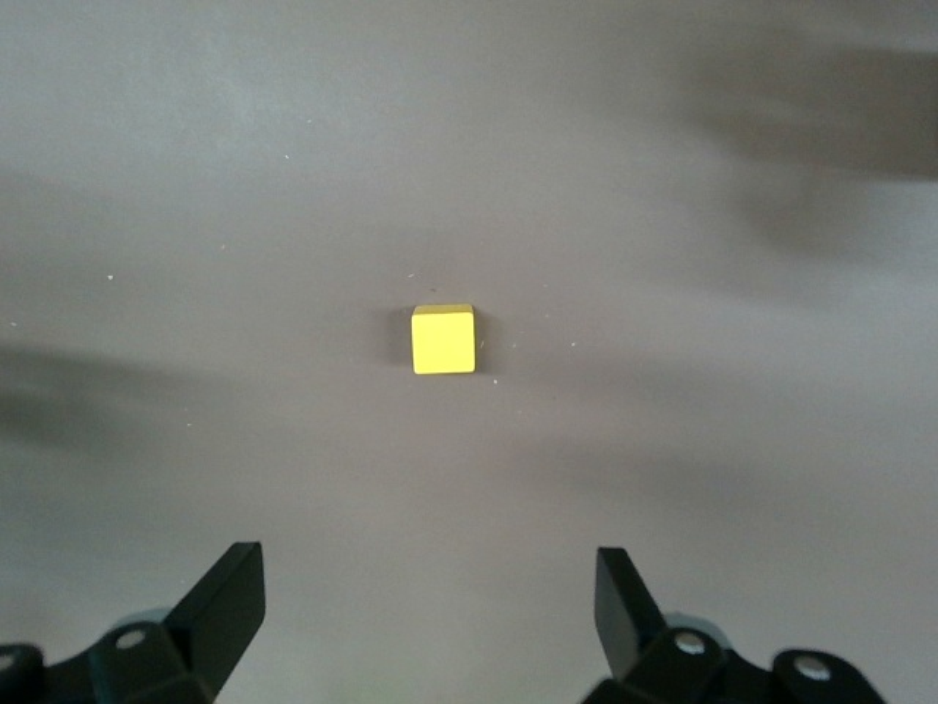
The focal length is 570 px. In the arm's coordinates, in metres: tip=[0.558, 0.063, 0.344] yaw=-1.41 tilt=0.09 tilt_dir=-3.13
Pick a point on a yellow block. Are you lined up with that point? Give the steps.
Yellow block: pixel (443, 339)
Where the gripper would land: (460, 351)
Error right in the image: about -0.014 m
Error up in the image: about 0.010 m
Image right, in the arm's axes = (cos(yaw), sin(yaw)) = (cos(-1.41), sin(-1.41)) = (0.160, -0.987)
Image up, in the arm's axes = (-sin(yaw), cos(yaw)) = (0.987, 0.160)
Move = error right * image right + error up * image up = -0.014 * (0.160, -0.987) + 0.010 * (0.987, 0.160) = (0.008, 0.015) m
Goal = tip + move = (0.558, 0.063) + (0.008, 0.015) = (0.566, 0.078) m
Distance to move = sqrt(0.008^2 + 0.015^2) = 0.017 m
Lined up (within 0.02 m)? 0.017 < 0.02, so yes
